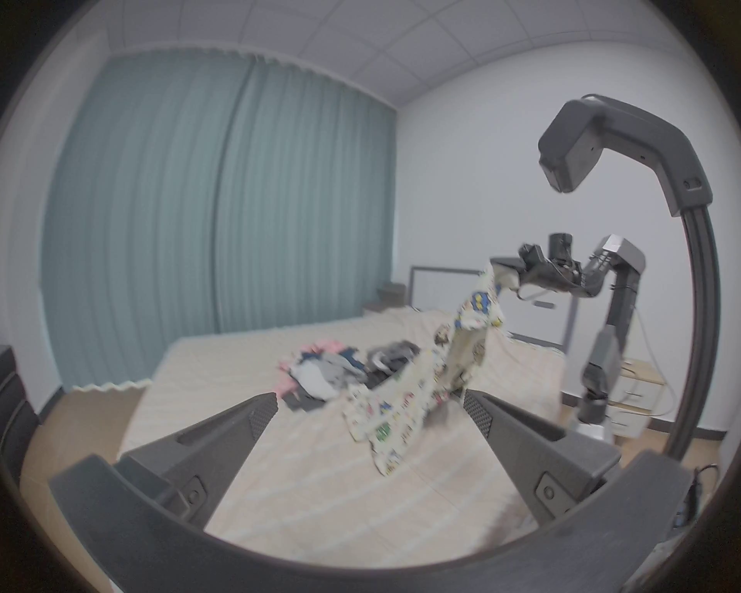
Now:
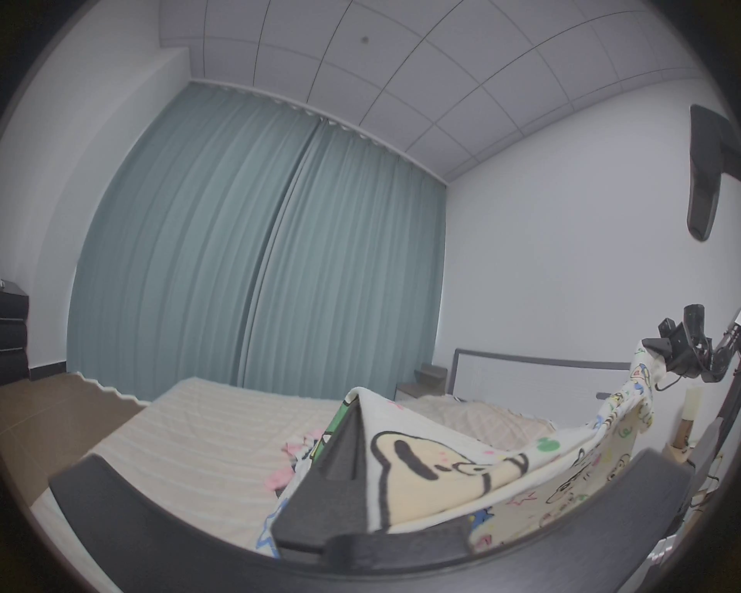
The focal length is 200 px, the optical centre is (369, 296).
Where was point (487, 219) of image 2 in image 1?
[436, 145]
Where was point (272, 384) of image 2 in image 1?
[252, 326]
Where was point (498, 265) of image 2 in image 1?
[445, 190]
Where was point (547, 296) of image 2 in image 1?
[489, 218]
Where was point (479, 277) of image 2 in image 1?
[428, 201]
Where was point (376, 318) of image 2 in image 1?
[334, 248]
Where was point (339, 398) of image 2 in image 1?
[313, 321]
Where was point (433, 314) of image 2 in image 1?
[389, 239]
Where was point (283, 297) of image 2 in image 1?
[244, 243]
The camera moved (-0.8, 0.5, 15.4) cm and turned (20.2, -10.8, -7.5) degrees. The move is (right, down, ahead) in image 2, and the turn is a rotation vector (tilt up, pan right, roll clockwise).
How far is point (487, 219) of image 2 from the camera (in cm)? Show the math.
Match in image 1: (436, 145)
Lens distortion: too large to triangulate
Depth ≈ 170.7 cm
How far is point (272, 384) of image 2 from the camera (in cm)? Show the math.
Match in image 1: (252, 326)
Lens distortion: too large to triangulate
Depth ≈ 127.2 cm
